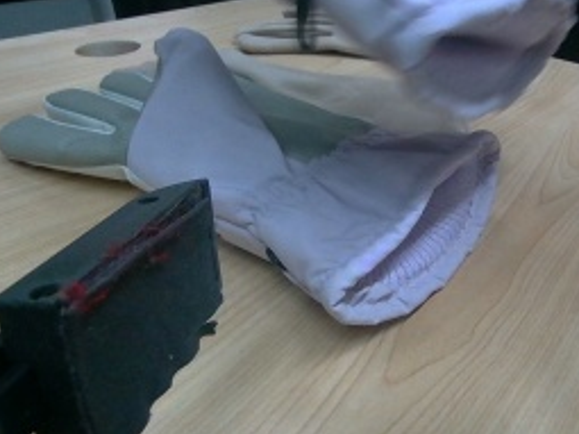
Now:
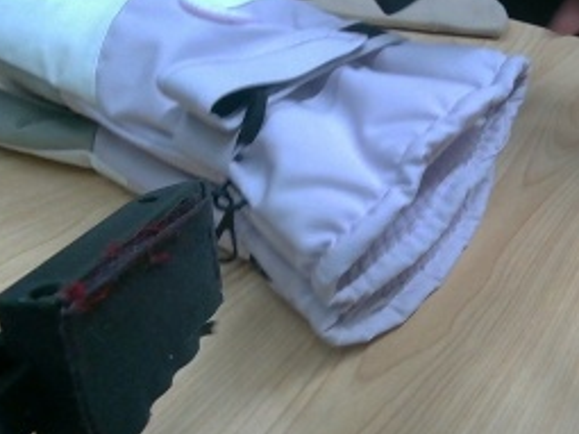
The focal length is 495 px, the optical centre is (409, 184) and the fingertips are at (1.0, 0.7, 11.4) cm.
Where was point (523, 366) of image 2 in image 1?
[544, 370]
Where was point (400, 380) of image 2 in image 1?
[425, 383]
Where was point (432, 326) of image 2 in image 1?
[454, 333]
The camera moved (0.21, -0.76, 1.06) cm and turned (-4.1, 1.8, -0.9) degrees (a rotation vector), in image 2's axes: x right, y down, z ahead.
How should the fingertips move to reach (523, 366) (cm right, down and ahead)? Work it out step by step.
Match in image 1: (544, 370)
Lens distortion: small
Corrected for the turn = (544, 370) rotated by (4.1, -1.8, 0.9) degrees = (522, 331)
Parallax in y = 331 - 366 = -35 px
Pixels from centre = 331 - 184 = 147 px
Depth = (focal length · move down - pixels from centre · move ahead) / parallax = (495 · (-0.76) - 147 · 1.06) / (-35) = (-376.2 - 155.82) / (-35) = -532.02 / (-35) = 15.2 cm
Right of the camera = (x - centre x) · depth / focal length = (523 - 409) · 15.2 / 495 = 3.5 cm
Down from the camera = (y - centre y) · depth / focal length = (366 - 184) · 15.2 / 495 = 5.6 cm
From the fingertips = (right, down, depth) - fingertips = (3.5, 5.6, 15.2) - (1.0, 0.7, 11.4) = (2.5, 4.9, 3.8) cm
Between the fingers? no
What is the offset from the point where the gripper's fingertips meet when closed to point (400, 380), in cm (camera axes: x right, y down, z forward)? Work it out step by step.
Match in image 1: (425, 383)
Lens distortion: small
Corrected for the turn = (425, 383) rotated by (4.1, -1.8, 0.9) degrees = (406, 343)
Parallax in y = 343 - 380 = -37 px
Pixels from centre = 343 - 184 = 159 px
Depth = (focal length · move down - pixels from centre · move ahead) / parallax = (495 · (-0.76) - 159 · 1.06) / (-37) = (-376.2 - 168.54) / (-37) = -544.74 / (-37) = 14.7 cm
Right of the camera = (x - centre x) · depth / focal length = (400 - 409) · 14.7 / 495 = -0.3 cm
Down from the camera = (y - centre y) · depth / focal length = (380 - 184) · 14.7 / 495 = 5.8 cm
From the fingertips = (right, down, depth) - fingertips = (-0.3, 5.8, 14.7) - (1.0, 0.7, 11.4) = (-1.3, 5.1, 3.3) cm
Between the fingers? no
